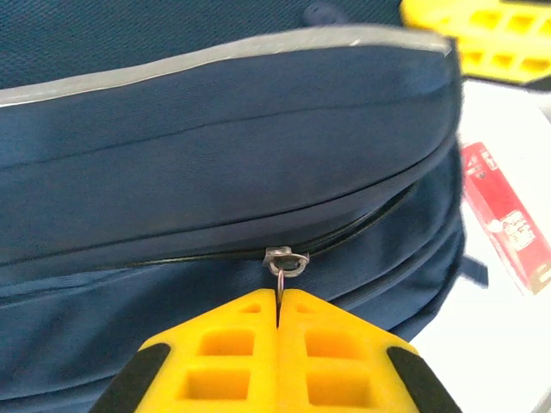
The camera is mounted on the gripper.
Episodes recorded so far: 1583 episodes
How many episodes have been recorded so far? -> 1583 episodes
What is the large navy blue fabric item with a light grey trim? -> A bag, likely a backpack
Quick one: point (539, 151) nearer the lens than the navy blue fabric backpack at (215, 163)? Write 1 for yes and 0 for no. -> 0
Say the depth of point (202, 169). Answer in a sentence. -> Seen from the camera, point (202, 169) lies at a depth of 8.7 cm.
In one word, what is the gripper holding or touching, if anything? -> Zipper
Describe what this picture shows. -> Yellow gripper fingers are at the zipper pull of a navy blue fabric bag lying on a white surface, with a red and white box and another yellow object nearby.
